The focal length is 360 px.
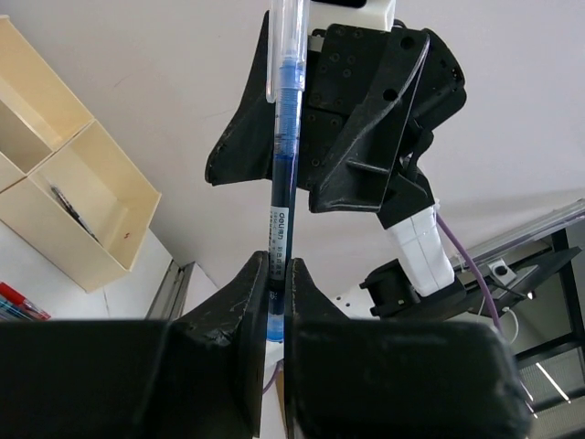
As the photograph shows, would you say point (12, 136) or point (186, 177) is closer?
point (12, 136)

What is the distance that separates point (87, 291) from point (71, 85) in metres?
0.399

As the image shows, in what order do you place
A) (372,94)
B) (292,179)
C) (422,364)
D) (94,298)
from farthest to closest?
(94,298) → (372,94) → (292,179) → (422,364)

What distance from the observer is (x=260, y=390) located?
3.65 inches

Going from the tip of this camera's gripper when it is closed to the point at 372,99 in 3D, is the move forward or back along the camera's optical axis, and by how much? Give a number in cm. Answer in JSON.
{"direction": "forward", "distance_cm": 3.4}

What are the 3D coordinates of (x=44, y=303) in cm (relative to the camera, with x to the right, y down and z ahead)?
(-29.7, 9.6, 42.4)

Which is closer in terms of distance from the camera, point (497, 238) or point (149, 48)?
point (149, 48)

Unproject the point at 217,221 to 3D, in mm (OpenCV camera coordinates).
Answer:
(-166, -2, 789)

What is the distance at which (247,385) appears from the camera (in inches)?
2.70

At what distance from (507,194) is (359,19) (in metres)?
0.712

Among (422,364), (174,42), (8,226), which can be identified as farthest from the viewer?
(174,42)

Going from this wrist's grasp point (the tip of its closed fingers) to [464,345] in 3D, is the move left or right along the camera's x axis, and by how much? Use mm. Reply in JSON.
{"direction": "right", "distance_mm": 22}

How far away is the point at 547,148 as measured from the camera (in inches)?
28.98

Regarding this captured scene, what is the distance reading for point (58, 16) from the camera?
60.2cm

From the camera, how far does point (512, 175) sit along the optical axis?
758 millimetres

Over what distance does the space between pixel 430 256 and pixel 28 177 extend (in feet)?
1.552

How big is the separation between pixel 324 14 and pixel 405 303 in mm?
400

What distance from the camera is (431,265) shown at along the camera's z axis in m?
0.449

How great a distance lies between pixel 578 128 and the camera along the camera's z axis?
2.366 ft

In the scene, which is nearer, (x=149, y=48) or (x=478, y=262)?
(x=149, y=48)

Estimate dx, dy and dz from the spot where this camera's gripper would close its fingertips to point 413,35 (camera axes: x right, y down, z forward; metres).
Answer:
(0.071, -0.117, 0.040)

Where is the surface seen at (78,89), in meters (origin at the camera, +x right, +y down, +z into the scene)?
(-0.394, -0.245, 0.653)

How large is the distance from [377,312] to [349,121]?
0.396 m

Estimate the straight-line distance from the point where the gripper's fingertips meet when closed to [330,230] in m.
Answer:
0.673

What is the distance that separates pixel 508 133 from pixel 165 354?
32.96 inches

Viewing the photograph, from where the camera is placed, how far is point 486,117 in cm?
69.9

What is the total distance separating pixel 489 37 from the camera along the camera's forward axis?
633 mm
